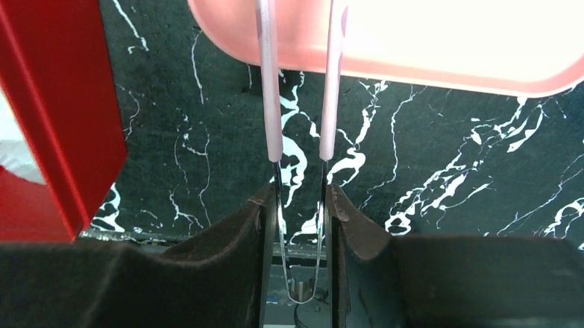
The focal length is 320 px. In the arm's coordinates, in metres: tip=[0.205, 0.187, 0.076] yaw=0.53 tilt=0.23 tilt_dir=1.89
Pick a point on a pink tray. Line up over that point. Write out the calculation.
Pink tray: at (494, 31)
Going straight down, the gripper lands at: (297, 119)
Gap right in the image ~ 0.107 m
Gap up in the image ~ 0.053 m
Image right, in the arm's axes = (cos(yaw), sin(yaw)) = (cos(0.53), sin(0.53)) = (0.863, 0.506)
Image up, in the arm's axes = (-sin(yaw), cos(yaw)) = (-0.506, 0.863)
Move = gap right * image right + gap up * image up = 0.107 * (0.863, 0.506) + 0.053 * (-0.506, 0.863) = (0.066, 0.100) m
Target = tip + move = (0.205, 0.187) + (0.066, 0.100) = (0.271, 0.287) m
Length of the move = sqrt(0.066**2 + 0.100**2) = 0.120 m
Lined up before the move (within 0.02 m)? 0.120 >= 0.02, so no
